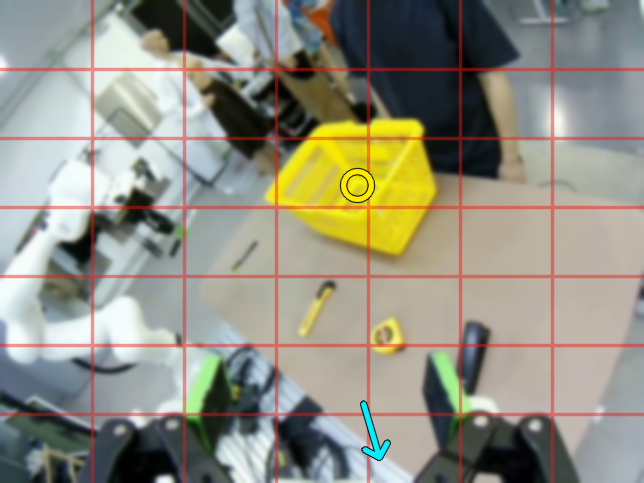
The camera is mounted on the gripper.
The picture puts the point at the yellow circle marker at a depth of 39.3 inches.
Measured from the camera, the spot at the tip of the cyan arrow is 27.0 inches away.
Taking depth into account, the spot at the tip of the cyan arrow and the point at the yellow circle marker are 27.4 inches apart.
